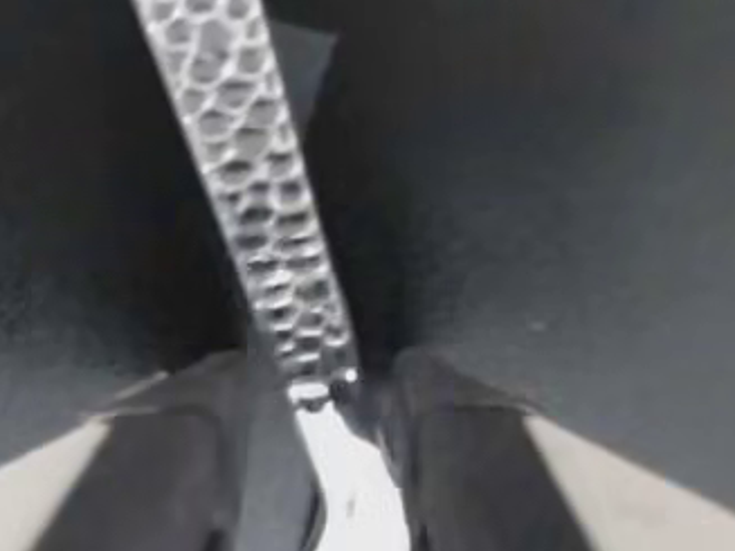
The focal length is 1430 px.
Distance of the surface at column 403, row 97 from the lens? about 157 mm
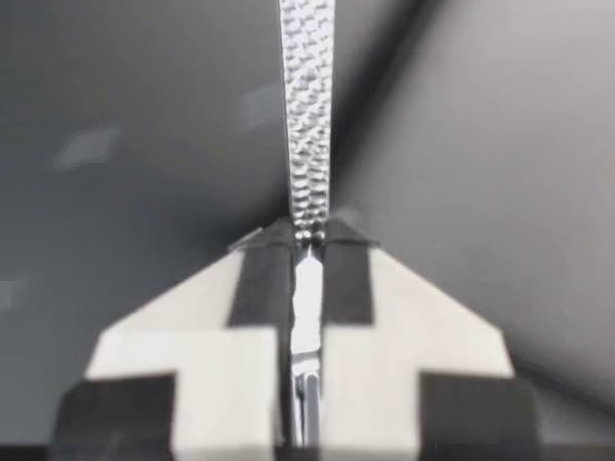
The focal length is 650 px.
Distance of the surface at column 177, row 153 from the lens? about 319 mm
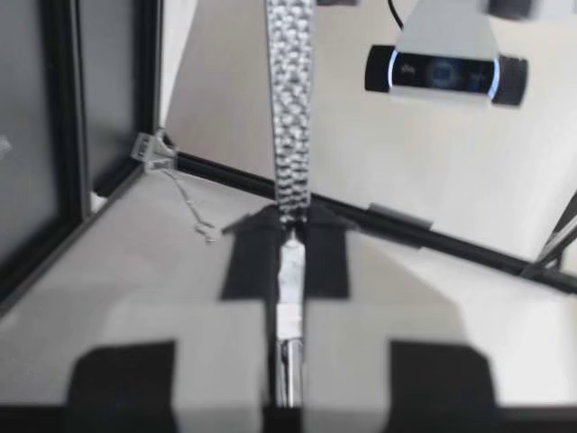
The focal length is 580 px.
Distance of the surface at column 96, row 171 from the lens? about 669 mm
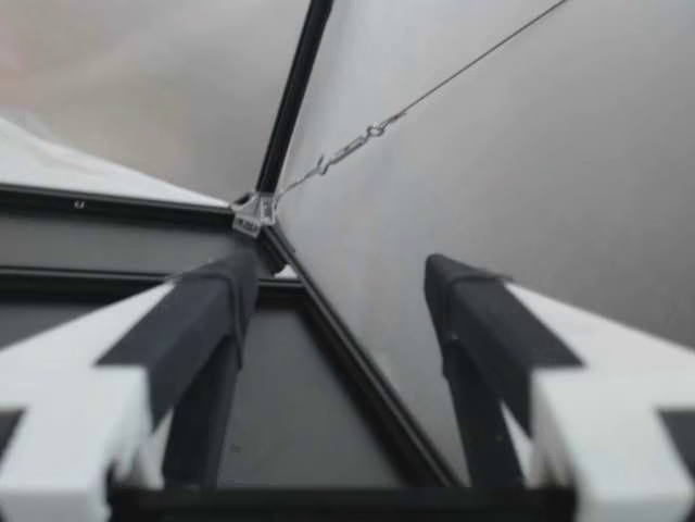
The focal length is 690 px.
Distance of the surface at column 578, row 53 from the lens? about 499 mm
